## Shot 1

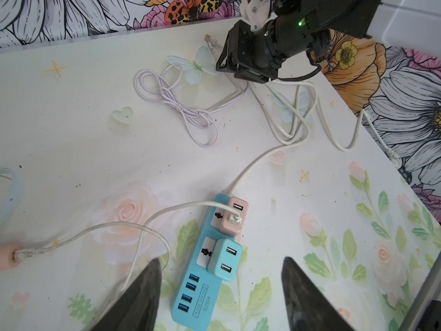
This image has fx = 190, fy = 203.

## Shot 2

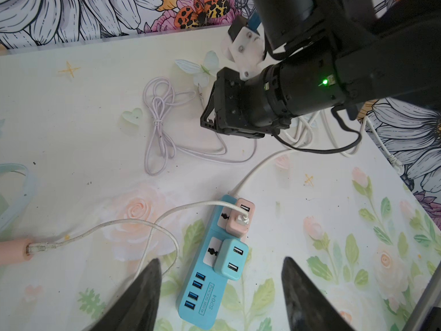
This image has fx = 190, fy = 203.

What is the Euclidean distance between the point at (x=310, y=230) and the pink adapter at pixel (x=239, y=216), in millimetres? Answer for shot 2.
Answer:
Approx. 195 mm.
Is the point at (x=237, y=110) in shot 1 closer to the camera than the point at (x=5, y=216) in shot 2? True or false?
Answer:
False.
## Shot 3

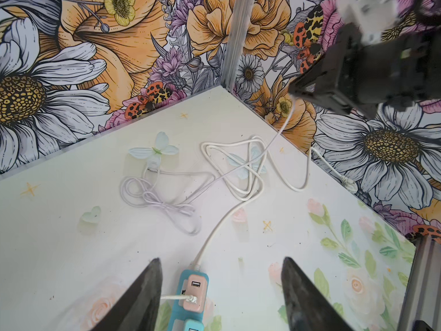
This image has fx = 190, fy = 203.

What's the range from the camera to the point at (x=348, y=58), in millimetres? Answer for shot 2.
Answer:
Approx. 131 mm.
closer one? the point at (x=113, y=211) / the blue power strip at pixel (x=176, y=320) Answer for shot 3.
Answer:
The blue power strip at pixel (x=176, y=320).
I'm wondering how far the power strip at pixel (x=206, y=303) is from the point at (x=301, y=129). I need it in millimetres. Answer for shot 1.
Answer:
Approx. 359 mm.
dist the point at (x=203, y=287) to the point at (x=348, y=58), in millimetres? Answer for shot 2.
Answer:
Approx. 277 mm.
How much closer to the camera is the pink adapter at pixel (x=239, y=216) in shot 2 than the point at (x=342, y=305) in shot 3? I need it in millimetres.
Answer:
129 mm.
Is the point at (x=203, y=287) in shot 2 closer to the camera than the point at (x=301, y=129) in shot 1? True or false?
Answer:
True.
